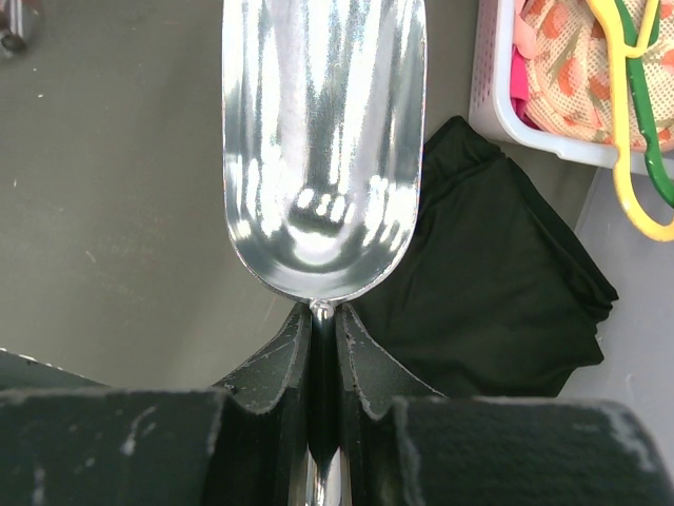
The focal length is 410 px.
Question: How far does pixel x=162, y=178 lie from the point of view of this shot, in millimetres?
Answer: 346 millimetres from the camera.

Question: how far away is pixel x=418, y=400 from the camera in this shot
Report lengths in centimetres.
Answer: Pixel x=418, y=400 sits about 3.4 centimetres away.

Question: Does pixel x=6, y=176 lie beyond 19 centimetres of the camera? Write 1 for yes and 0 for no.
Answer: 1

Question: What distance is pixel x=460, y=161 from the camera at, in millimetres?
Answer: The camera is 383 millimetres from pixel x=460, y=161.

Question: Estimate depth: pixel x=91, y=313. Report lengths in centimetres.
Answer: About 33.4 centimetres.

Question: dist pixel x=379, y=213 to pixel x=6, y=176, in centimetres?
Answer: I get 33.5 centimetres.

